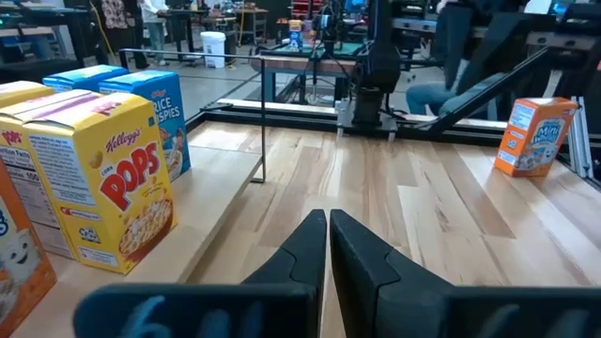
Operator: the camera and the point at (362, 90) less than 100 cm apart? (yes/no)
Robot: Yes.
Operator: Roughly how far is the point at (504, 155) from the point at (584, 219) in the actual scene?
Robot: It's about 14.8 cm.
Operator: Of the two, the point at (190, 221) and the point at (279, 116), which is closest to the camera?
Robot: The point at (190, 221) is closer to the camera.
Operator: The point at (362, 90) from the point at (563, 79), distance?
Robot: About 37.0 cm apart.
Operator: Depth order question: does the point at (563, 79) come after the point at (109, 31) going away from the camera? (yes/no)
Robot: No.
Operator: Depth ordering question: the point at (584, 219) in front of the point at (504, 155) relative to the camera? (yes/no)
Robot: Yes.
